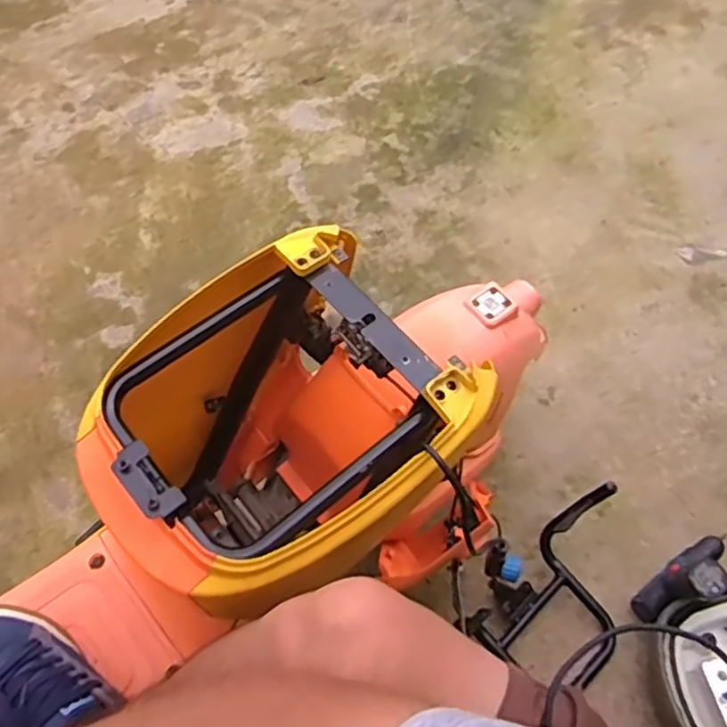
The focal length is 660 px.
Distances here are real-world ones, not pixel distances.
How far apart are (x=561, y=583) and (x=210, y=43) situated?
78.25 inches

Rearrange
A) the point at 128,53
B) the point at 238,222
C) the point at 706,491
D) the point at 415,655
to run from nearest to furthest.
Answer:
the point at 415,655
the point at 706,491
the point at 238,222
the point at 128,53

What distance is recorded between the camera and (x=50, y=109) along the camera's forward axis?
77.49 inches

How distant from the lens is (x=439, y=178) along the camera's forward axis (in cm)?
168.9

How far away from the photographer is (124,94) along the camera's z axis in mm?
2042

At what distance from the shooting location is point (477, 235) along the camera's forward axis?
1544 mm

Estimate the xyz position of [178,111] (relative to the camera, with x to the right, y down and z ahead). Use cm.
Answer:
(-54.0, -73.5, 193.8)

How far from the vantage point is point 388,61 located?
6.765 feet

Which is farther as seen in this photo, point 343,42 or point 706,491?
point 343,42

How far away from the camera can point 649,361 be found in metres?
1.301

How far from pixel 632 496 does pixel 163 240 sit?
3.795ft

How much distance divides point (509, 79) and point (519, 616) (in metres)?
1.580

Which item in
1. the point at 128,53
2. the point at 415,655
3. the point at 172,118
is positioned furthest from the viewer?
the point at 128,53

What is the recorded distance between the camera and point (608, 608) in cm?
102.1

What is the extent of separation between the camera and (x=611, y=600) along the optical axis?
102.7 centimetres

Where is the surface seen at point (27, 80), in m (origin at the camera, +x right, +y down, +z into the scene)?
(-1.061, -0.892, 2.092)

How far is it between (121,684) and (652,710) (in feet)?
2.293

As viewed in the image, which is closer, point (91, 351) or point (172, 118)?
point (91, 351)

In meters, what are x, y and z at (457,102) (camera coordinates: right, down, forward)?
(0.269, -0.748, 1.899)

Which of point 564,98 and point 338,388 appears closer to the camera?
point 338,388

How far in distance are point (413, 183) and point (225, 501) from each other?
3.552ft

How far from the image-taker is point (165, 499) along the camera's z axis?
54.1 cm

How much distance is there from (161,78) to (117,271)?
2.868ft
